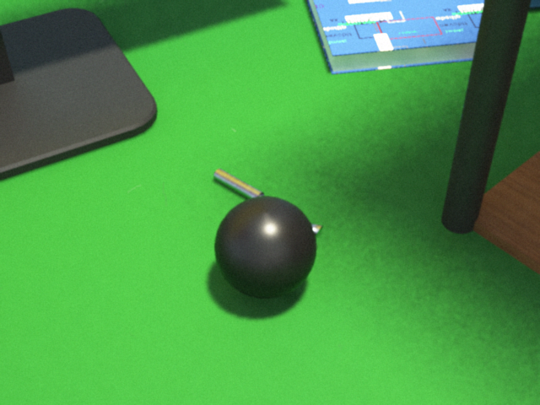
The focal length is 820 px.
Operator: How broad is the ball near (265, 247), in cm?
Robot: 5.5 cm
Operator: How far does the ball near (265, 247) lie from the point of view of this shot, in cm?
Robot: 42.5 cm
